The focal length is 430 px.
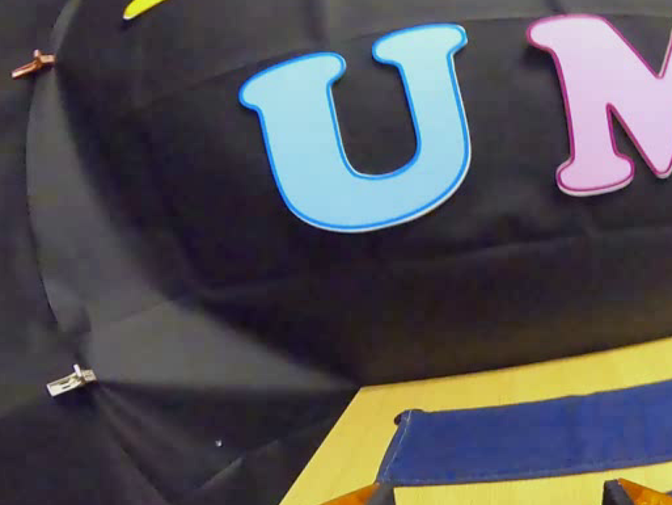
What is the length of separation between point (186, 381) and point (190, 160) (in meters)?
0.42

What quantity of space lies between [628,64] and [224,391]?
2.901 feet

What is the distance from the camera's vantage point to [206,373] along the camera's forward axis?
2.393ft

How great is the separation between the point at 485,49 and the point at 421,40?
0.09m

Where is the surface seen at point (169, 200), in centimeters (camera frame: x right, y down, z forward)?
(-29.1, -10.3, 67.3)

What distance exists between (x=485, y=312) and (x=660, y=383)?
29.8cm

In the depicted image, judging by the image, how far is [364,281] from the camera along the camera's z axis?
2.070 ft

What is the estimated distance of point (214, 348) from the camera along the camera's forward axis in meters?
0.73

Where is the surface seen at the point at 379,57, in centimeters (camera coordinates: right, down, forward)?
(3.3, -29.8, 51.4)

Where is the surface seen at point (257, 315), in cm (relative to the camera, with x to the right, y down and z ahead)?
(-13.8, 11.4, 70.0)

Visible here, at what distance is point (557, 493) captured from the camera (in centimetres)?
32.5

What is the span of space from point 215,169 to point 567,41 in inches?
21.28

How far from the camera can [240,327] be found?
0.72 meters

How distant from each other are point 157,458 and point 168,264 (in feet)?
1.24

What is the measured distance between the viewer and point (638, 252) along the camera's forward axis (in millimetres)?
491

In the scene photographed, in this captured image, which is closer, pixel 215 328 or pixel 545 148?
pixel 545 148

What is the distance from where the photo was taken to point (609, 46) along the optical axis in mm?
412

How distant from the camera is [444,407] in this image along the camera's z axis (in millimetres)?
590

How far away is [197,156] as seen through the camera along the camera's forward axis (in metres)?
0.64

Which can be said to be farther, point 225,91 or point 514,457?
point 225,91

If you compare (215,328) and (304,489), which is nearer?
(304,489)
